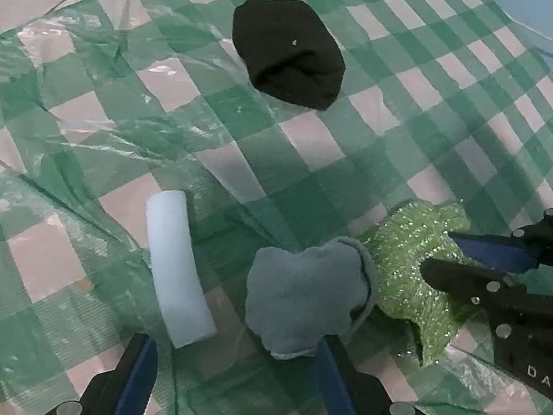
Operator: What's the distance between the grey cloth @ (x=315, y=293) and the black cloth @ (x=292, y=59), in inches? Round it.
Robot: 5 inches
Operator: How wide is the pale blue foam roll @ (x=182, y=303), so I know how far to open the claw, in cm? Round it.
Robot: 2 centimeters
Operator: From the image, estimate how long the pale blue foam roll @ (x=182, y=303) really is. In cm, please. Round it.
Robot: 7 centimeters
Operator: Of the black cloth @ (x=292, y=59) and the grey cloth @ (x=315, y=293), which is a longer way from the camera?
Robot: The black cloth
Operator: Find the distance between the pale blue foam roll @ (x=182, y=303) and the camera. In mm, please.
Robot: 153 millimeters
